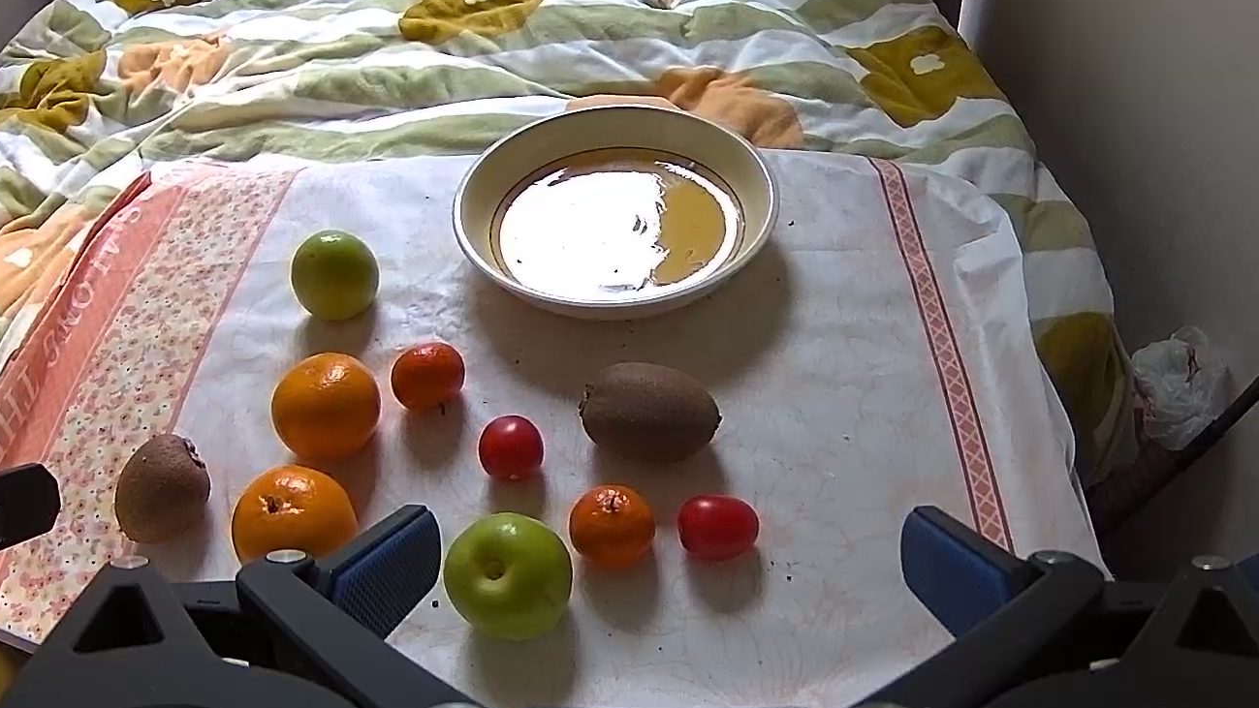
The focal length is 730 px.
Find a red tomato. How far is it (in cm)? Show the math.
Position in the image: (715, 526)
Endpoints: (677, 527), (759, 527)
Size in pixels = 759 - 677 = 82 px
Real size ~ 3.6 cm
Depth = focal length * real size / size in pixels = 730 * 3.6 / 82 = 32.0 cm
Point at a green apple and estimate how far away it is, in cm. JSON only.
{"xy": [506, 569], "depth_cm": 27.0}
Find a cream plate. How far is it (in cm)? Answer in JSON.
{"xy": [603, 211], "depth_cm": 46.6}
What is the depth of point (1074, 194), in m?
1.027
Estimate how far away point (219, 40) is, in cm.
101.6
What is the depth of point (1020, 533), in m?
0.317
